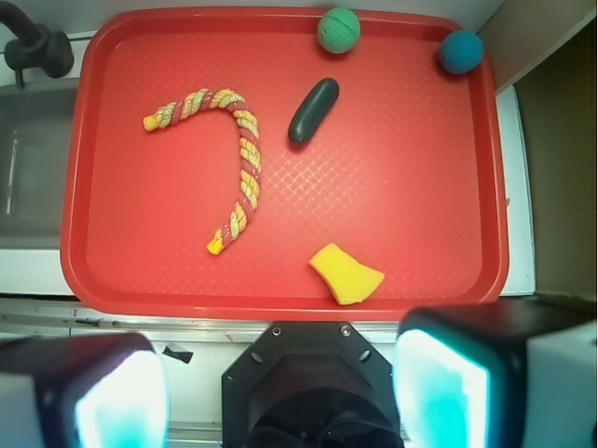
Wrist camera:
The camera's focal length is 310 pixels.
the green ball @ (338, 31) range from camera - 28 cm
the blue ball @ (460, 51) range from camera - 28 cm
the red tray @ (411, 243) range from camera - 29 cm
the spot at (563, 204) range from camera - 26 cm
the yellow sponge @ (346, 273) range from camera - 25 cm
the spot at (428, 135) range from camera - 30 cm
